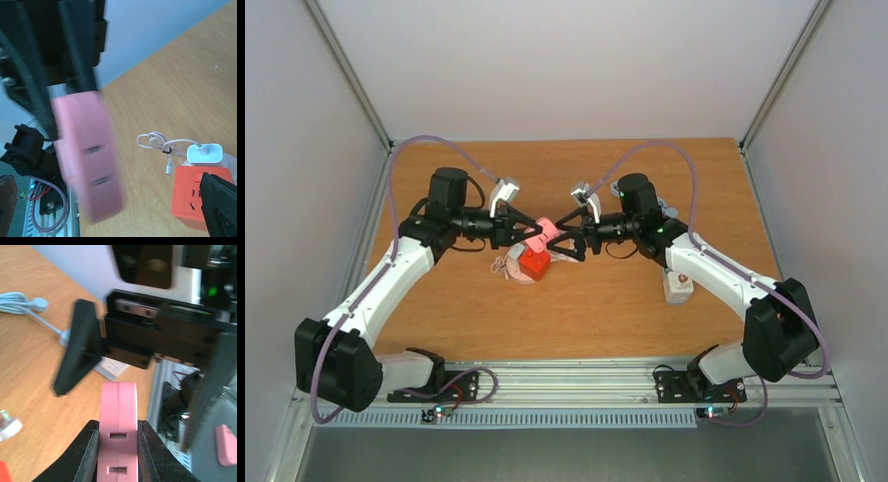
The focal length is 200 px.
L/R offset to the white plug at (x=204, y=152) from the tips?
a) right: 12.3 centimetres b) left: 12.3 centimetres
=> a
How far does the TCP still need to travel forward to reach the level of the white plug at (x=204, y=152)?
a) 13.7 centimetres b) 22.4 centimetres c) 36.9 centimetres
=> a
